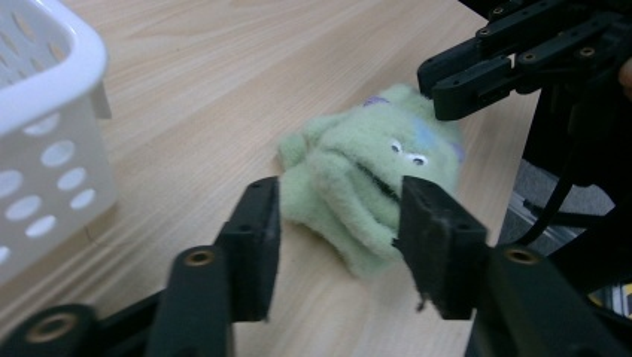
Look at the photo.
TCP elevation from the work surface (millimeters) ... 57
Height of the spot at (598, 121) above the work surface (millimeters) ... 52
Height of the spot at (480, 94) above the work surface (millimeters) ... 66
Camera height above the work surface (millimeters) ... 148
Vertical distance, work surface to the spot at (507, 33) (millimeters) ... 79
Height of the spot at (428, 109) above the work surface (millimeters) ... 41
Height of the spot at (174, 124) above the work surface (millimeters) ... 0
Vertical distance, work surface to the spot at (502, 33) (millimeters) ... 78
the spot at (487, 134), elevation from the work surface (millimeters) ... 0
